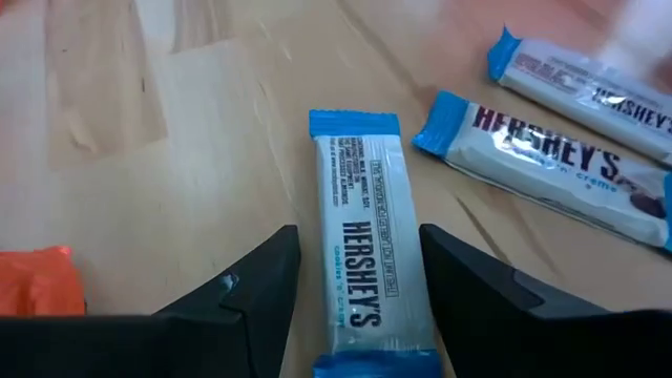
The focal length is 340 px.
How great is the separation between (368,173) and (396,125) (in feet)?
0.076

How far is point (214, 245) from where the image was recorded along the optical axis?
104 mm

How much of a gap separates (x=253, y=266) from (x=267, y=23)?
124 millimetres

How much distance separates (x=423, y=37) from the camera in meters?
0.155

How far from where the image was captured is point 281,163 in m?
0.119

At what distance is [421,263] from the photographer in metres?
0.096

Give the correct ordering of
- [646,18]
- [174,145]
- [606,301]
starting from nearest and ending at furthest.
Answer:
[606,301] → [174,145] → [646,18]

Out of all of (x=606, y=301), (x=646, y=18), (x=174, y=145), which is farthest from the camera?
(x=646, y=18)

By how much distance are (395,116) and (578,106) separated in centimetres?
7.2

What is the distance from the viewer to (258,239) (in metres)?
0.105

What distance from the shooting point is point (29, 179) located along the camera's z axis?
0.372 feet

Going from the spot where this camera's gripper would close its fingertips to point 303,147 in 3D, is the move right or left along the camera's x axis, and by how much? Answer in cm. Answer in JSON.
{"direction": "left", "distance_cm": 2.1}

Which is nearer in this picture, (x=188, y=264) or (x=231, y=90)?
(x=188, y=264)

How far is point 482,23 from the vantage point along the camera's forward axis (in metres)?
0.162

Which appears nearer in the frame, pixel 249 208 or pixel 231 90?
pixel 249 208

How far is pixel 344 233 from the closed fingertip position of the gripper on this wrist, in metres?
0.014

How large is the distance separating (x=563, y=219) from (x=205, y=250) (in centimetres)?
11.5

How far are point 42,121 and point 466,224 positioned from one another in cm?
15.6

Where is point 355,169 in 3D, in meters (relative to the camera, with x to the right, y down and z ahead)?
(0.007, -0.006, 0.109)

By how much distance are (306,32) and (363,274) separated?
0.375 ft

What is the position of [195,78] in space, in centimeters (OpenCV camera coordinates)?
(-5.6, -4.5, 13.8)

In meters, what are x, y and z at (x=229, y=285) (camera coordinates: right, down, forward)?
(-0.021, 0.019, 0.067)

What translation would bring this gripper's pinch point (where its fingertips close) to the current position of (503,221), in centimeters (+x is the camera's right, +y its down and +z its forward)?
(4.5, -0.8, 0.2)

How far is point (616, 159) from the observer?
117 mm

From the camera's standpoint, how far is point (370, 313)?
0.088 metres

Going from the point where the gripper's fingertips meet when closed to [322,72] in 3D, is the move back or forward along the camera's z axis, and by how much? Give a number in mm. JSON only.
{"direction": "forward", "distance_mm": 33}

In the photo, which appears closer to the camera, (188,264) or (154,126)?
(188,264)
